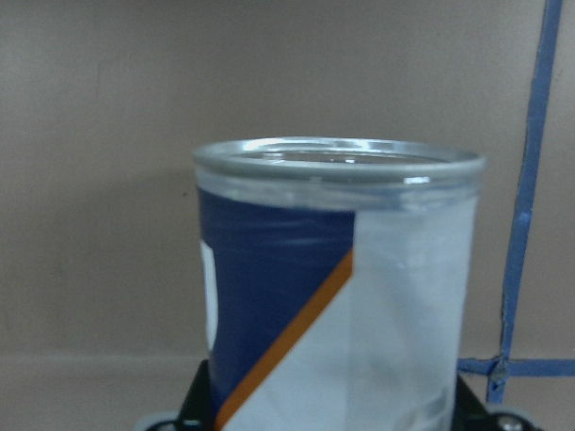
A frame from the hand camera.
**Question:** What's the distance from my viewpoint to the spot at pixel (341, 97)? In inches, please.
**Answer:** The depth is 7.5 in.

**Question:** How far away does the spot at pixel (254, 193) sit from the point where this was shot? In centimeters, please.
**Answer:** It's roughly 13.9 cm from the lens.

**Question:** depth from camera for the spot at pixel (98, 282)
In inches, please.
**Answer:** Looks like 7.3 in.

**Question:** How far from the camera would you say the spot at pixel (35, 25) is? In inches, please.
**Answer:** I'd say 6.6 in.

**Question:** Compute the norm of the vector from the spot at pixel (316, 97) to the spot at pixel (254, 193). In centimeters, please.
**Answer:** Just about 7.1 cm.

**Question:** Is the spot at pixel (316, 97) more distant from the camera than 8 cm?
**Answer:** Yep.

